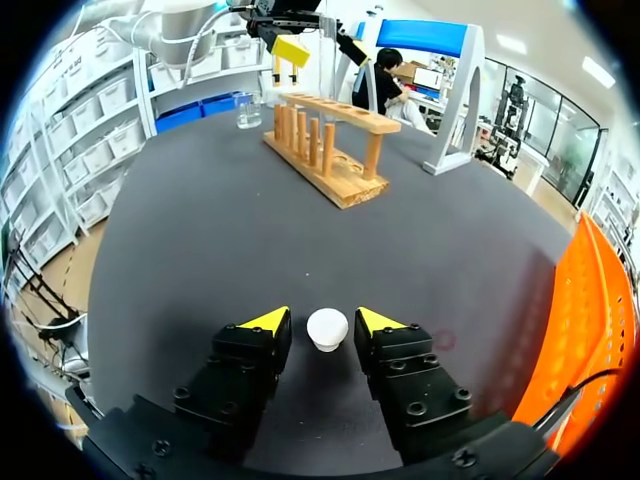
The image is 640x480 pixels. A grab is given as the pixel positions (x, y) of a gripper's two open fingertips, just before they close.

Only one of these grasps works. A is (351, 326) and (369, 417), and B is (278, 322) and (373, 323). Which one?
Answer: B

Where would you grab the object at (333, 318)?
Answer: [[291, 334], [360, 337]]

